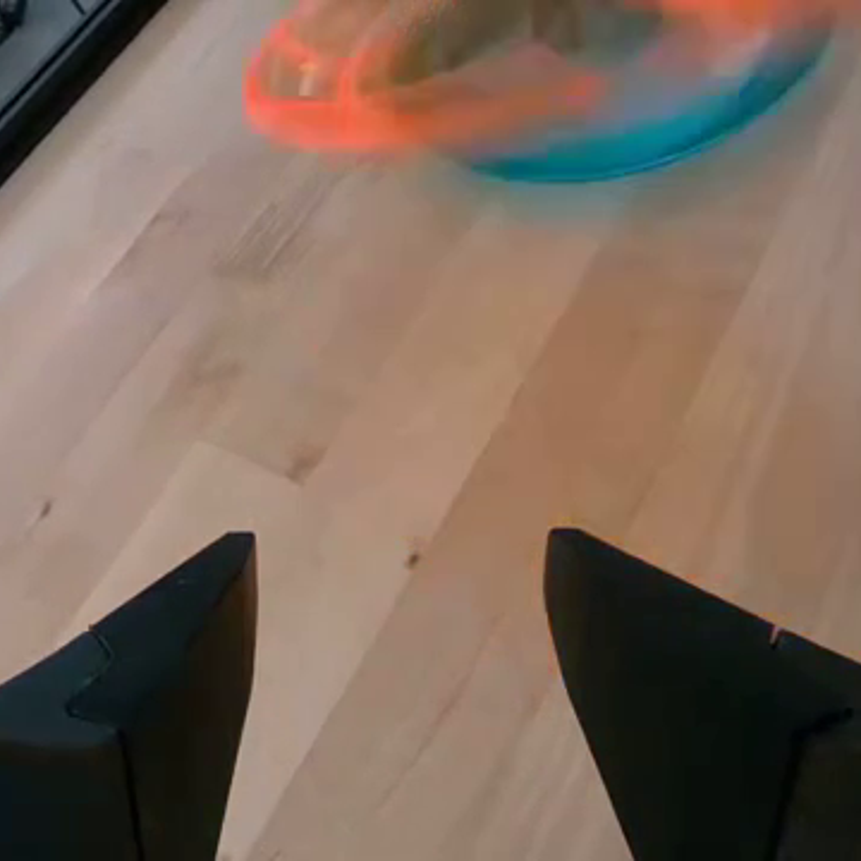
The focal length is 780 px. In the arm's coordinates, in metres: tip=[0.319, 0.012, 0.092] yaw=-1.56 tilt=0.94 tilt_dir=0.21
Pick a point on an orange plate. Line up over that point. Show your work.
Orange plate: pixel (484, 70)
Spot straight below the gripper: (480, 730)
Offset right in the image ≈ 0.031 m
Offset up in the image ≈ 0.261 m
Image right, in the arm's axes = (cos(yaw), sin(yaw)) = (cos(-1.56), sin(-1.56)) = (0.011, -1.000)
Image up, in the arm's axes = (-sin(yaw), cos(yaw)) = (1.000, 0.011)
Move = offset right × image right + offset up × image up = 0.031 × (0.011, -1.000) + 0.261 × (1.000, 0.011) = (0.261, -0.028) m
New position = tip + move = (0.319, 0.012) + (0.261, -0.028) = (0.580, -0.016) m
Distance to move = √(0.261² + (-0.028)²) = 0.262 m
Lined up already (within 0.02 m)? 0.262 ≥ 0.02, so no
